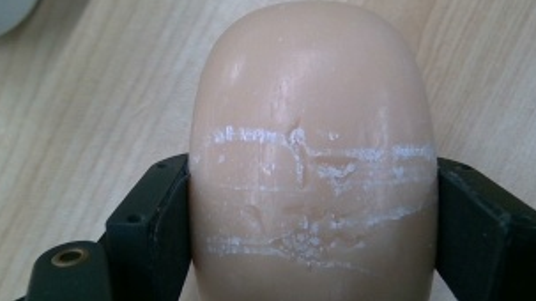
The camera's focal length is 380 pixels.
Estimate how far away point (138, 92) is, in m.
0.124
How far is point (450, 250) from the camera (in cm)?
8.3
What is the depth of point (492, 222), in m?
0.069
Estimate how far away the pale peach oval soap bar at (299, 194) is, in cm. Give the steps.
Physical size ≈ 5.4 cm
Endpoints: (190, 194), (436, 194)
Size in the image = 436 − 190 = 246 px
Depth = focal length × physical size ÷ size in the image = 380 × 5.4 ÷ 246 = 8.3 cm
